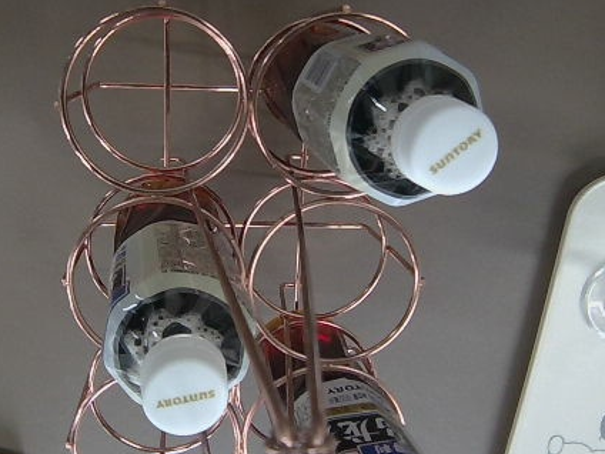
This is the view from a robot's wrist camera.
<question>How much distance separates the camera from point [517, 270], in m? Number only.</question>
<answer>0.496</answer>
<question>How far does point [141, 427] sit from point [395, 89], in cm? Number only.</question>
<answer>38.1</answer>
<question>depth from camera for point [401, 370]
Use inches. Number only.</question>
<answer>20.5</answer>
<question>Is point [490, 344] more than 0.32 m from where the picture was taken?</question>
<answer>yes</answer>
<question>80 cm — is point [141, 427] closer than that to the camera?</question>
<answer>yes</answer>
